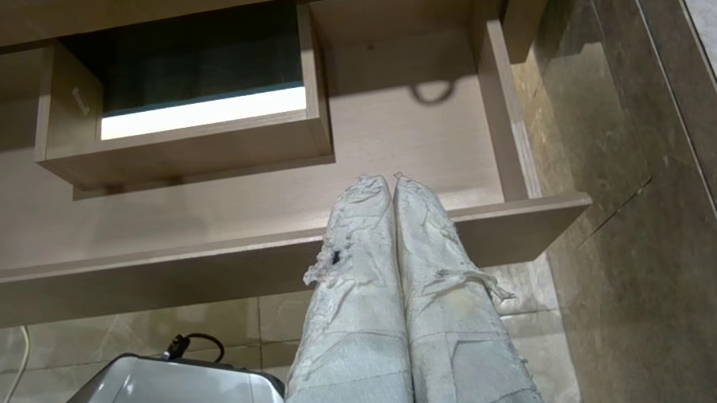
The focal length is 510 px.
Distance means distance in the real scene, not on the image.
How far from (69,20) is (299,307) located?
0.61m

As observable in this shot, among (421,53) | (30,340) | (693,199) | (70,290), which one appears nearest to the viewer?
(693,199)

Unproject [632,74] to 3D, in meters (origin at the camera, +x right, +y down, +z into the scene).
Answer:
(0.316, -0.146, 0.606)

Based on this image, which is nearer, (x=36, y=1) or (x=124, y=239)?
(x=36, y=1)

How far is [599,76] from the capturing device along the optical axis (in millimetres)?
690

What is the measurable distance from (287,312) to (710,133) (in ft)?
2.45

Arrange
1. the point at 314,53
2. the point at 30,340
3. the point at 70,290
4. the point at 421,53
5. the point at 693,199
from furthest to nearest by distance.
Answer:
the point at 30,340 → the point at 421,53 → the point at 314,53 → the point at 70,290 → the point at 693,199

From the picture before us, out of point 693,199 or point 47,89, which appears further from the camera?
point 47,89

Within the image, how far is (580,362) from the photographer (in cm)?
87.9

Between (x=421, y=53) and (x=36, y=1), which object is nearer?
(x=36, y=1)

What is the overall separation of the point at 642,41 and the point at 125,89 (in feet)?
2.71

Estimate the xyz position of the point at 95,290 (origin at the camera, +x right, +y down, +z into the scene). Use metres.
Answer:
(-0.339, 0.115, 0.652)

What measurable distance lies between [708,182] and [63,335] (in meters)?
1.11

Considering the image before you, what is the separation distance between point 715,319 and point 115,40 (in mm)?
1017

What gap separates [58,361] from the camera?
1.00 meters

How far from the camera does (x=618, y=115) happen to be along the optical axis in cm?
65.1

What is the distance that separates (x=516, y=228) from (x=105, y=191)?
64.9 cm

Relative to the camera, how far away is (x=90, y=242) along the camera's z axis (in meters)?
0.81

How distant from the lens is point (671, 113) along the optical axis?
0.54m

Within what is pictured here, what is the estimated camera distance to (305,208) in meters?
0.80

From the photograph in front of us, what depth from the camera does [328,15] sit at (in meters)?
0.82

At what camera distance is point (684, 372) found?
0.56 metres

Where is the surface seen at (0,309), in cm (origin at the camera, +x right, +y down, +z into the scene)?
(-49.1, 14.9, 68.8)
